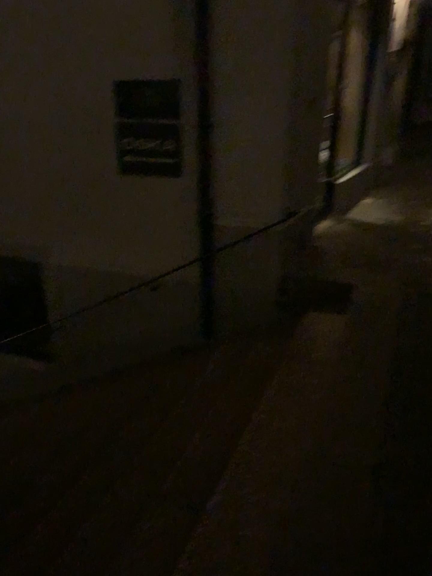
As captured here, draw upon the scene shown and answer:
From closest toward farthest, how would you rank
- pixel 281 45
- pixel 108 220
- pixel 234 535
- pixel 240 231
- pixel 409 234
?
pixel 234 535
pixel 281 45
pixel 240 231
pixel 108 220
pixel 409 234

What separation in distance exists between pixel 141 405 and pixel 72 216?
1.85 m

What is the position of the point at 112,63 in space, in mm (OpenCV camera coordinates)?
(-783, -1668, 3629)

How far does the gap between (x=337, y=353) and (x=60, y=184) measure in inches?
111

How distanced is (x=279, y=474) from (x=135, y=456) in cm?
109

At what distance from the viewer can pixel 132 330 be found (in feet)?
14.9

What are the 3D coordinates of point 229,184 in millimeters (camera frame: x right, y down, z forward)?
(111, -749, 3668)

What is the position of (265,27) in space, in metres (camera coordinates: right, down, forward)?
(0.34, -1.71, 3.19)

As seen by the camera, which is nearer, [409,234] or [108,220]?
[108,220]

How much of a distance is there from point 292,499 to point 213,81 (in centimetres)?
282

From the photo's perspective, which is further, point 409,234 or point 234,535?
point 409,234

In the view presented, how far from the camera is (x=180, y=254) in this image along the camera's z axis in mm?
4059

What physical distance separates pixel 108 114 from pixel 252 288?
1807 millimetres

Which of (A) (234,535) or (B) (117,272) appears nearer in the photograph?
(A) (234,535)

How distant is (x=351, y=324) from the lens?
2.98 m

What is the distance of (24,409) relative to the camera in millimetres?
4816

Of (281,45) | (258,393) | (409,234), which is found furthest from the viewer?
(409,234)

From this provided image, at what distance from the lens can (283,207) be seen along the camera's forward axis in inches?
148

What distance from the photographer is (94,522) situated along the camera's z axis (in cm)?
230

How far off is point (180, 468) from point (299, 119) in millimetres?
2639

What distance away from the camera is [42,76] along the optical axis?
3.88m

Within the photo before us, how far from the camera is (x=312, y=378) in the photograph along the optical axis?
269cm

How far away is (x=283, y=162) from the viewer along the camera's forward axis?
360 cm
